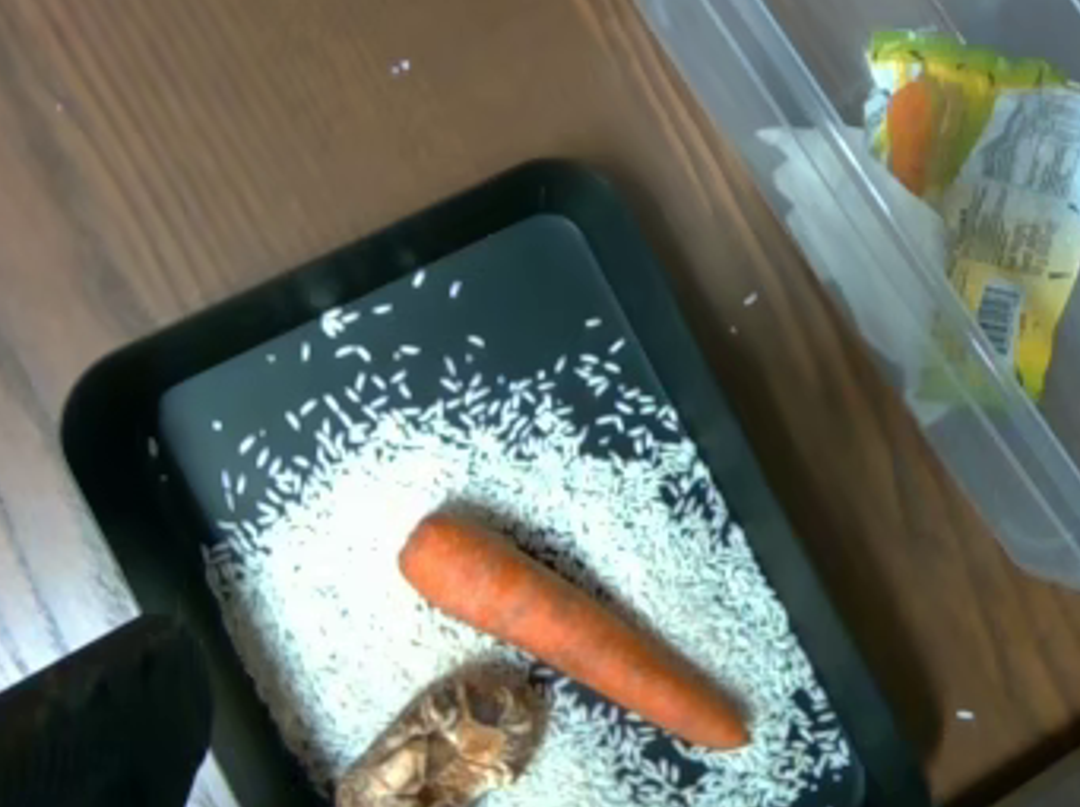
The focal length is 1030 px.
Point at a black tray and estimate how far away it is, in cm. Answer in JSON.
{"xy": [153, 498], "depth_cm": 33.7}
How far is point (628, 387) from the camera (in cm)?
38.0
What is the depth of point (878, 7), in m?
0.43
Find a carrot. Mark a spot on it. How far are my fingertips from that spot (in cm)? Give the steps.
Where the fingertips would meet: pixel (686, 662), depth: about 9.5 cm
Carrot: pixel (470, 568), depth: about 33.2 cm
Ahead = object depth - fingertip depth = 33.2 - 9.5 = 23.7 cm
Right of the fingertips: about -7.2 cm
Down from the fingertips: about 5.3 cm
Straight-line distance = sqrt(ahead^2 + right^2 + down^2) = sqrt(23.7^2 + (-7.2)^2 + 5.3^2) = 25.3 cm
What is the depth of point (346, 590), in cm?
34.7
